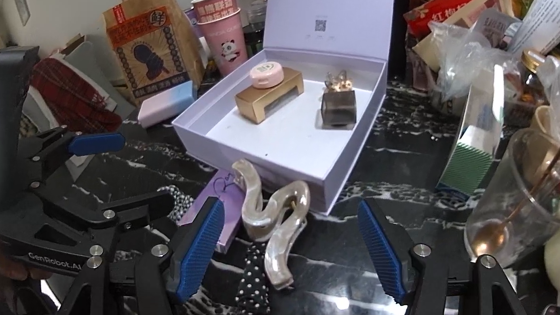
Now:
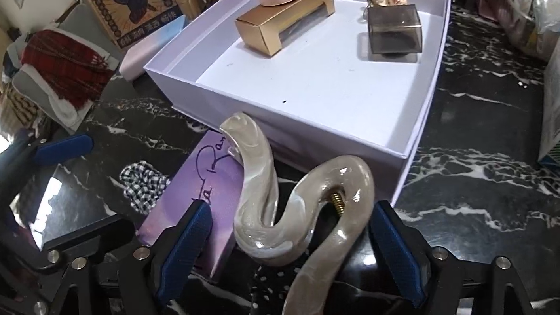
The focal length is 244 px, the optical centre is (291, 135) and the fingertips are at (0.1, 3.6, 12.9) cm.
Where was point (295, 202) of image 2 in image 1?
[271, 202]
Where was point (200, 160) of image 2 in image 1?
[216, 185]
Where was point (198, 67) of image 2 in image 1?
[207, 126]
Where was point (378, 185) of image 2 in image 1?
[314, 196]
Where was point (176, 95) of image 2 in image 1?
[191, 144]
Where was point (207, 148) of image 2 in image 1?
[220, 179]
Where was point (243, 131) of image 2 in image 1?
[245, 168]
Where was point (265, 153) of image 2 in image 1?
[257, 179]
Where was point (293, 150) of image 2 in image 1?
[271, 182]
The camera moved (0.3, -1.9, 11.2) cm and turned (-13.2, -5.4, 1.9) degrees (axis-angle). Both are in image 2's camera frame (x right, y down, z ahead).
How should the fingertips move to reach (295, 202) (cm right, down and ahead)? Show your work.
In image 1: (271, 202)
Lens distortion: small
Corrected for the turn = (271, 202) rotated by (13.2, 5.4, -1.9) degrees = (296, 144)
Parallax in y = 144 - 202 = -58 px
Pixels from centre = 144 - 135 = 9 px
Depth = (focal length * move down - pixels from centre * move ahead) / parallax = (244 * (-1.9) - 9 * 11.2) / (-58) = (-463.6 - 100.8) / (-58) = -564.4 / (-58) = 9.7 cm
Right of the camera = (x - centre x) * depth / focal length = (295 - 291) * 9.7 / 244 = 0.2 cm
Down from the camera = (y - centre y) * depth / focal length = (202 - 135) * 9.7 / 244 = 2.7 cm
Offset = (right, down, depth) - fingertips = (0.2, 2.7, 9.7) - (0.1, 3.6, 12.9) = (0.1, -0.9, -3.2) cm
Between the fingers? maybe
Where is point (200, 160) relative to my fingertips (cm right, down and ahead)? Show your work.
In image 1: (216, 185)
Lens distortion: small
Corrected for the turn = (216, 185) rotated by (13.2, 5.4, -1.9) degrees = (243, 130)
Parallax in x = 243 - 200 = 43 px
Pixels from centre = 243 - 291 = -48 px
Depth = (focal length * move right - pixels from centre * move ahead) / parallax = (244 * 0.3 - (-48) * 11.2) / 43 = (73.2 - (-537.6)) / 43 = 610.8 / 43 = 14.2 cm
Right of the camera ≈ -5.6 cm
Down from the camera ≈ 1.5 cm
Offset = (right, down, depth) - fingertips = (-5.6, 1.5, 14.2) - (0.1, 3.6, 12.9) = (-5.7, -2.1, 1.3) cm
Between the fingers? no
